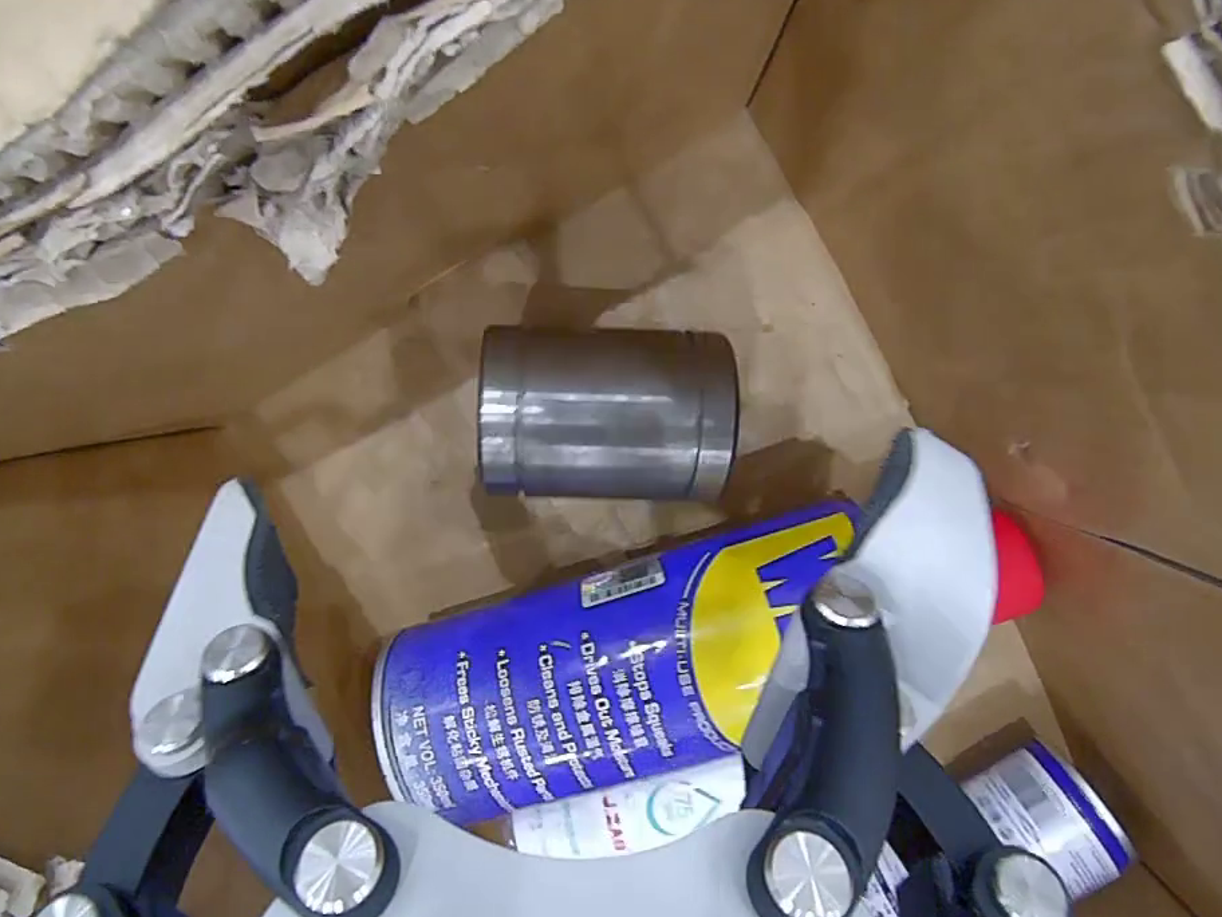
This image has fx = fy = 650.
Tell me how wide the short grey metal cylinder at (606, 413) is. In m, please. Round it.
Best guess: 0.05 m.
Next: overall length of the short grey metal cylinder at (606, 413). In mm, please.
Best guess, 72 mm.
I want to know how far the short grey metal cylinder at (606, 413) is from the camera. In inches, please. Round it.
Roughly 7 in.
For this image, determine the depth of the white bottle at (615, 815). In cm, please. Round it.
Approximately 20 cm.
